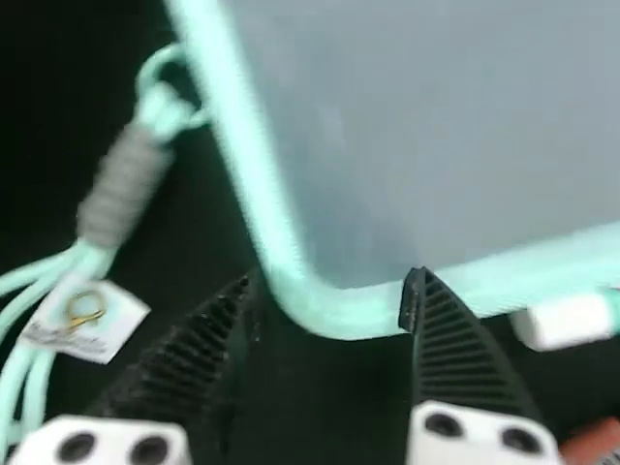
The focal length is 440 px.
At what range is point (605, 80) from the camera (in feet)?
0.43

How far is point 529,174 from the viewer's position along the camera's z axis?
138 millimetres

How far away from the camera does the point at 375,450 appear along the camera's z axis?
158mm

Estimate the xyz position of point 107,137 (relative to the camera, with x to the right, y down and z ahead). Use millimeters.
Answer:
(-62, -28, 140)

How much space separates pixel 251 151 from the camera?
12.8cm

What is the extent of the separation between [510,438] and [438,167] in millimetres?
83

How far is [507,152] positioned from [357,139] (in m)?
0.05

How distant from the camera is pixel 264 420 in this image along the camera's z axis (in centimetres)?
15.8

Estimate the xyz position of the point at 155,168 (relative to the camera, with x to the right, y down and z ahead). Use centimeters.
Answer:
(-4.3, -1.7, 12.6)

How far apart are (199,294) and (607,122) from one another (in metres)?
0.14

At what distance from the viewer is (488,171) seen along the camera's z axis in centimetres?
13.8

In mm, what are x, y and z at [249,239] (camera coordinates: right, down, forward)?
(-18, 4, 144)

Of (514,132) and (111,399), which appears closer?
(111,399)

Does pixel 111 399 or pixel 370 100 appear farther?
pixel 370 100

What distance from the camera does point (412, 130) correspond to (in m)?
0.14

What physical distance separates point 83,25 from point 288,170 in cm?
7.5

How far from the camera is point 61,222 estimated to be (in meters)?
0.15

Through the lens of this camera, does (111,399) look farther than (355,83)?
No

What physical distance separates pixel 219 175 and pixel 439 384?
0.09 m

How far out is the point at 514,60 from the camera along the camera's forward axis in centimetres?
13.1

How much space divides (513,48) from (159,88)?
104 millimetres
